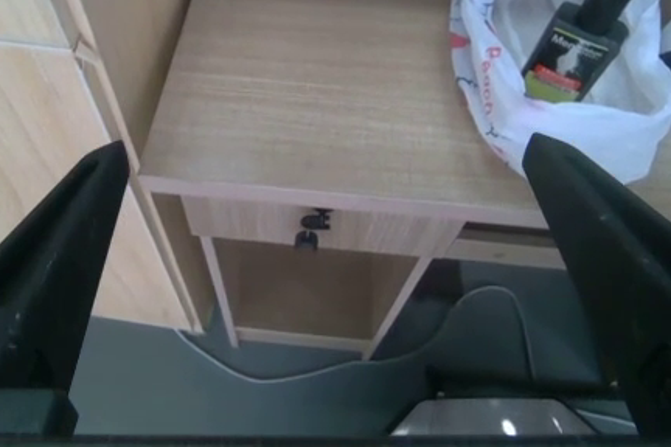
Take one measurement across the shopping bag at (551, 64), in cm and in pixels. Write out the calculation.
Actual size ≈ 21.3 cm
Edge pixels: (458, 86), (659, 39)
Size in pixels = √((659 − 458)² + (86 − 39)²) = 206 px
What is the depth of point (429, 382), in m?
1.033
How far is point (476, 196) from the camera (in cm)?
46.3
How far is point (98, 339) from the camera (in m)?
1.099
